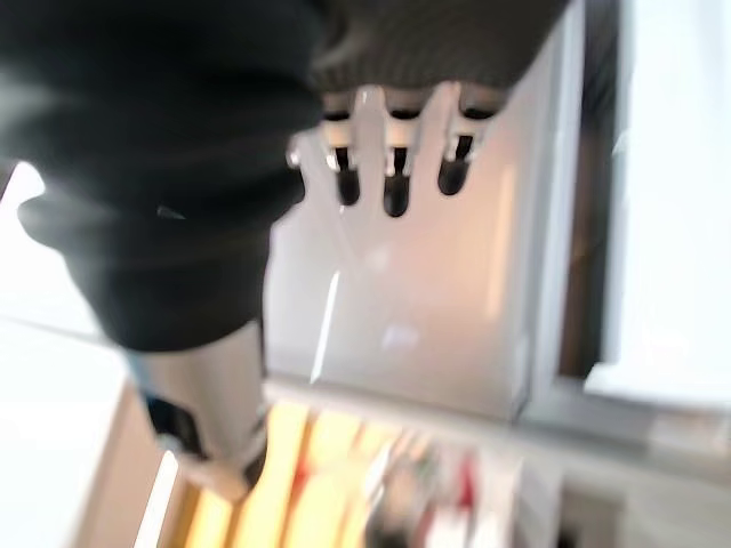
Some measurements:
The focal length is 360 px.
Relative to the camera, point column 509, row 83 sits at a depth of 8.7 centimeters.
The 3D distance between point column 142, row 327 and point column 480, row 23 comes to 8.2 centimeters.
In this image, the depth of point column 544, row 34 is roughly 7.5 centimeters.
